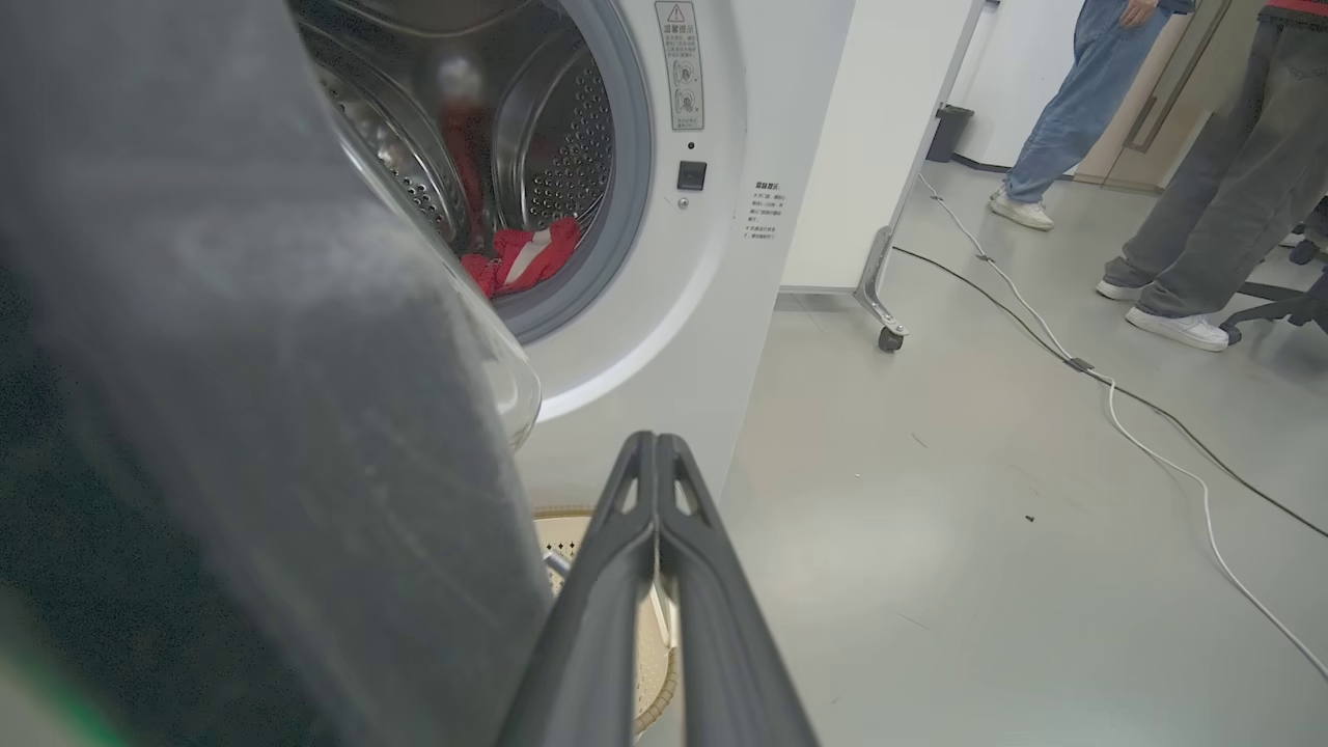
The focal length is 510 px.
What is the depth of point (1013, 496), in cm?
78.8
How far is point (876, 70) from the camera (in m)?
0.872
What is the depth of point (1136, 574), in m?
0.691
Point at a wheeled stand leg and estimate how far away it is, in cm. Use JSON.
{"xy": [892, 330], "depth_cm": 106.8}
